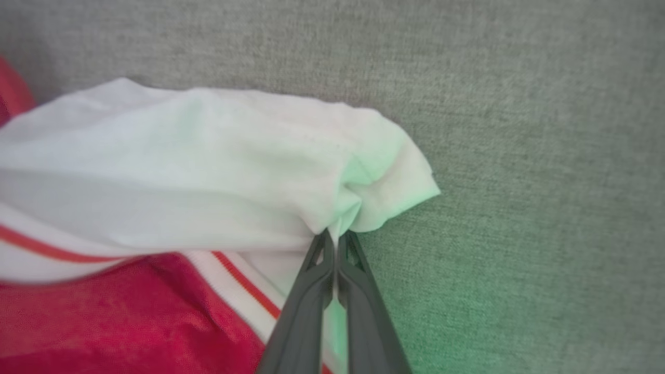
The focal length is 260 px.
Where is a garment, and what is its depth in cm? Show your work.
Position in the image: (204, 173)
Opposite edges: (202, 312), (227, 90)
Size in the image = √((227 − 202)² + (312 − 90)²) = 223 px
Physical size ≈ 8.7 cm
Depth = focal length × physical size ÷ size in the image = 260 × 8.7 ÷ 223 = 10.1 cm
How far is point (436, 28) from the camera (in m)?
0.093
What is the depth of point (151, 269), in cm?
10.8
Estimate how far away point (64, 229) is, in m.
0.105
